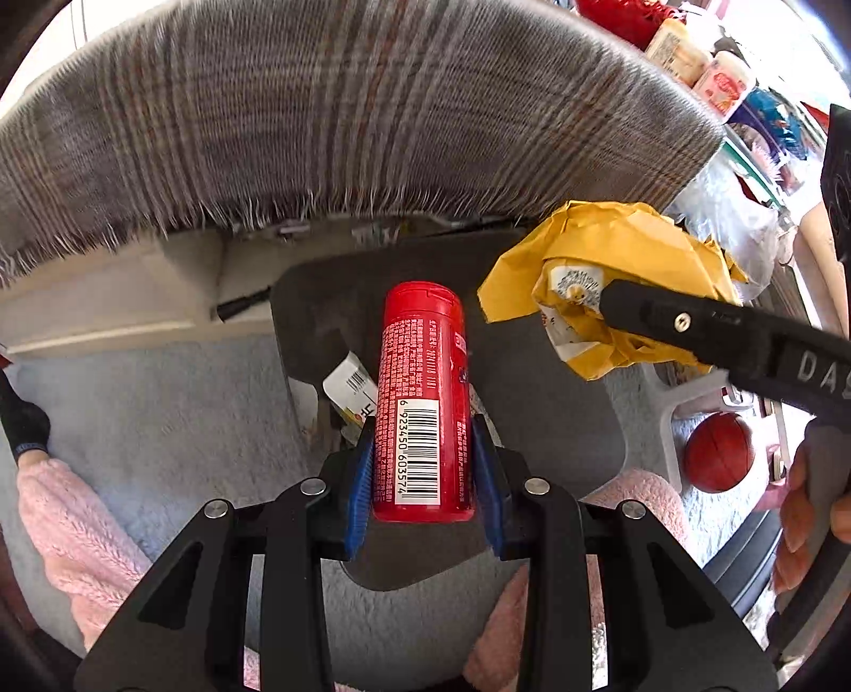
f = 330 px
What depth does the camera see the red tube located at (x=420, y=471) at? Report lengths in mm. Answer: Close to 93 mm.
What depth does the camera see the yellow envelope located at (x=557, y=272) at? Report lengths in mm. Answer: Close to 120 mm.
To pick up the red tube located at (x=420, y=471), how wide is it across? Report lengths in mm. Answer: Somewhere near 31 mm.
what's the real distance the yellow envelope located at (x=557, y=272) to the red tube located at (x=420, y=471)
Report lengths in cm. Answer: Just about 9 cm.
